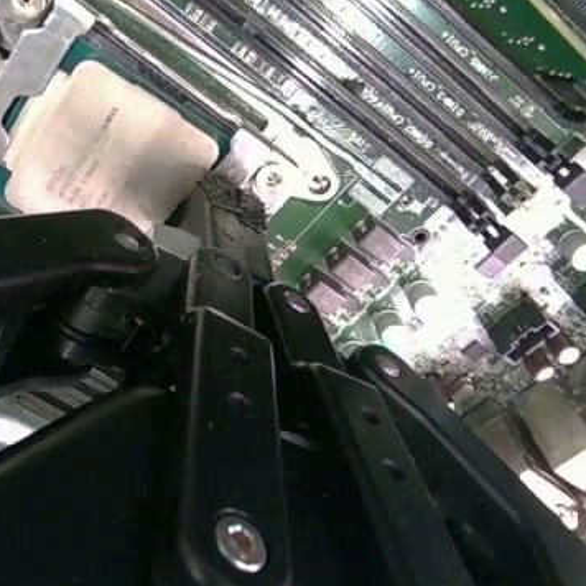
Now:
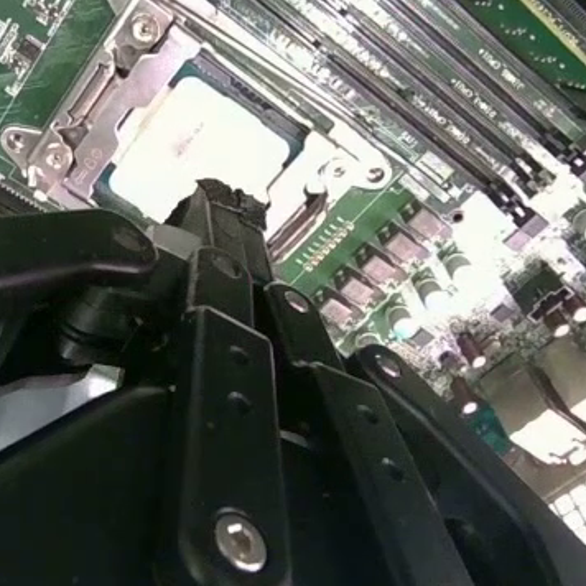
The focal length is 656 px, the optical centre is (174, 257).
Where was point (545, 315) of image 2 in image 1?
[525, 355]
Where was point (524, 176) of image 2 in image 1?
[498, 189]
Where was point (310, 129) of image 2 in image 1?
[238, 126]
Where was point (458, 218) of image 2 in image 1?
[420, 238]
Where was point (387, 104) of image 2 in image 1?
[331, 98]
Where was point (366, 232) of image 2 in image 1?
[311, 254]
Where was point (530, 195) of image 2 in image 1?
[506, 211]
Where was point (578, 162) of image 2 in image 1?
[563, 171]
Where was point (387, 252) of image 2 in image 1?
[336, 278]
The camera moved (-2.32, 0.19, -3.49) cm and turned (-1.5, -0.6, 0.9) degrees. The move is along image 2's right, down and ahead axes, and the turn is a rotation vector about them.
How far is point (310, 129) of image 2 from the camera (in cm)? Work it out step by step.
Match in image 1: (238, 126)
Lens distortion: small
Corrected for the turn = (238, 126) rotated by (1.5, 0.6, -0.9) degrees = (243, 107)
Shift in x = 243 - 310 = -67 px
Pixels from centre = 243 - 174 = 69 px
Depth = (focal length · move right - pixels from centre · move ahead) / shift = (656 · (-2.32) - 69 · (-3.49)) / (-67) = (-1521.92 - (-240.81)) / (-67) = -1281.11 / (-67) = 19.1 cm
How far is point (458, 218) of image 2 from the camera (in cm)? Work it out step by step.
Match in image 1: (420, 238)
Lens distortion: small
Corrected for the turn = (420, 238) rotated by (1.5, 0.6, -0.9) degrees = (428, 217)
Shift in x = 428 - 458 = -30 px
Pixels from centre = 428 - 174 = 254 px
Depth = (focal length · move right - pixels from centre · move ahead) / shift = (656 · (-2.32) - 254 · (-3.49)) / (-30) = (-1521.92 - (-886.46)) / (-30) = -635.46 / (-30) = 21.2 cm
